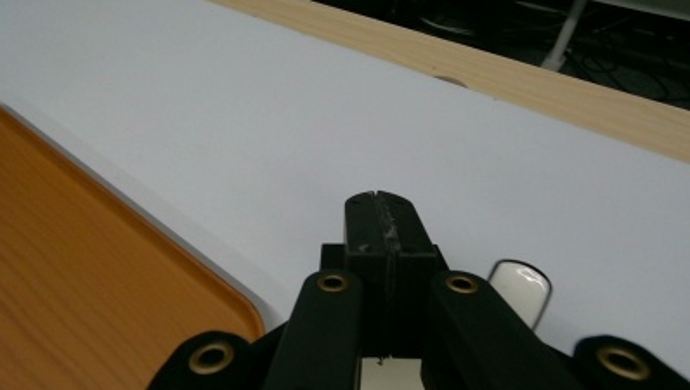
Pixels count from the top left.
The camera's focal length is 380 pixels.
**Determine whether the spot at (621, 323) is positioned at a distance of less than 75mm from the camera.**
No

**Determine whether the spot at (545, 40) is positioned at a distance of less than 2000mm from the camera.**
Yes

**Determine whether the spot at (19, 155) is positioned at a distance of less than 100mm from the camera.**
No

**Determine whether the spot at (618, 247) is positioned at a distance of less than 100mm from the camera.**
No

